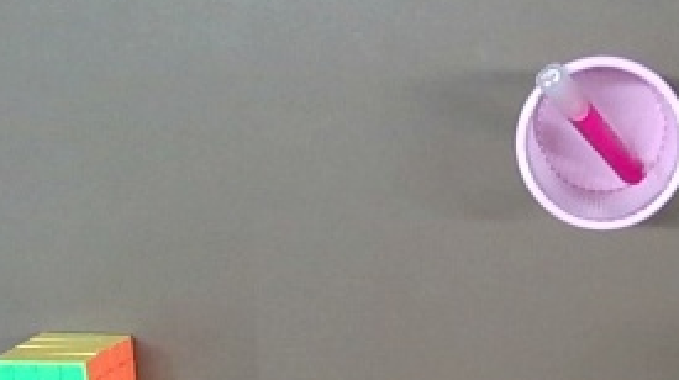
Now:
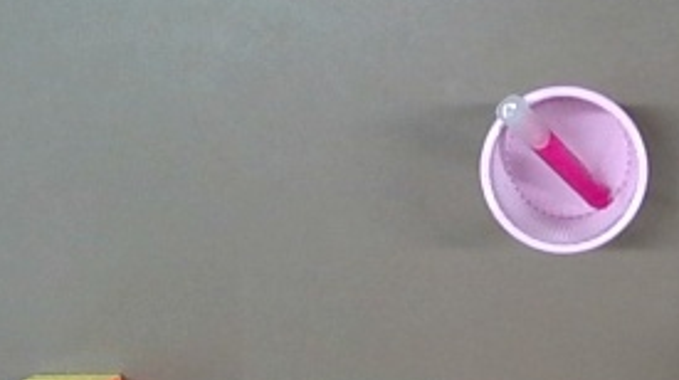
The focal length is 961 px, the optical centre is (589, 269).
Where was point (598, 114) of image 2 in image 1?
[639, 86]
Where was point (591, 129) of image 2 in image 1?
[628, 102]
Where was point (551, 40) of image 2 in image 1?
[590, 7]
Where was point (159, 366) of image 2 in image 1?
[171, 327]
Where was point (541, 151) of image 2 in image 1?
[579, 123]
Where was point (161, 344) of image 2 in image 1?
[174, 306]
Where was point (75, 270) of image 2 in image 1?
[86, 226]
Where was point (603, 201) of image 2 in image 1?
[637, 176]
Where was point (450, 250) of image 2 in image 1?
[476, 220]
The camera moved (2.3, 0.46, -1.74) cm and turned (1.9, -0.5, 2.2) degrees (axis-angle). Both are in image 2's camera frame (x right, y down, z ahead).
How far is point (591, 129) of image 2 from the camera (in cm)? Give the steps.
Match in image 1: (628, 102)
Lens distortion: small
Corrected for the turn = (628, 102) rotated by (-1.9, 0.5, -2.2) degrees = (630, 133)
Shift in x = 630 - 591 = 39 px
Pixels from centre = 630 - 589 = 41 px
Depth = (focal length × move right - pixels from centre × move ahead) / shift = (961 × 2.3 - 41 × (-1.74)) / 39 = (2210.3 - (-71.34)) / 39 = 2281.64 / 39 = 58.5 cm
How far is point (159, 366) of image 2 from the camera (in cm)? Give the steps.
Match in image 1: (171, 327)
Lens distortion: small
Corrected for the turn = (171, 327) rotated by (-1.9, 0.5, -2.2) degrees = (183, 375)
Shift in x = 183 - 159 = 24 px
Pixels from centre = 183 - 589 = -406 px
Depth = (focal length × move right - pixels from centre × move ahead) / shift = (961 × 2.3 - (-406) × (-1.74)) / 24 = (2210.3 - 706.44) / 24 = 1503.86 / 24 = 62.7 cm
